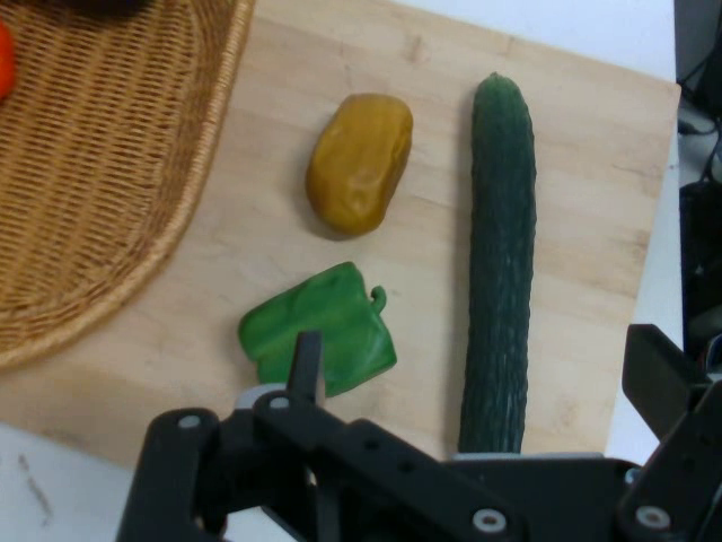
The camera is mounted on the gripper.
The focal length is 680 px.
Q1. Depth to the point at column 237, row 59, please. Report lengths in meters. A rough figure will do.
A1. 0.38 m.

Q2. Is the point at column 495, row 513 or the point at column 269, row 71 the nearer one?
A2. The point at column 495, row 513.

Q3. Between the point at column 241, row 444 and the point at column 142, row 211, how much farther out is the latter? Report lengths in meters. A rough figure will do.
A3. 0.29 m.

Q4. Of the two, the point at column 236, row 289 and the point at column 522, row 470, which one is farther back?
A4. The point at column 236, row 289.

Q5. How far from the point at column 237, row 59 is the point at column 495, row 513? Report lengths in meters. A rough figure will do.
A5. 0.34 m.

